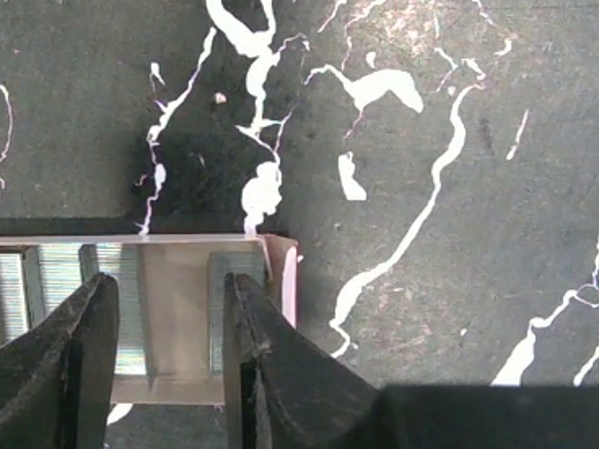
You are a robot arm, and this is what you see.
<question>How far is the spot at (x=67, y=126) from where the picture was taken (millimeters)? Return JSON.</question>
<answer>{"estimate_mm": 151}</answer>
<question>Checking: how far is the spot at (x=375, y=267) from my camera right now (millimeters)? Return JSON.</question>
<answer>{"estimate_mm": 164}</answer>
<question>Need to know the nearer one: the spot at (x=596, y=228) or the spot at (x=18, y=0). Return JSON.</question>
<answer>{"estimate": "spot at (x=18, y=0)"}</answer>
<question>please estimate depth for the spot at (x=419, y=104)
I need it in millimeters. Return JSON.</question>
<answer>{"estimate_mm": 154}</answer>
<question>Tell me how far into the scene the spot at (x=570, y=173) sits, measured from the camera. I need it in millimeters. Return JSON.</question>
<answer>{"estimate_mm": 160}</answer>
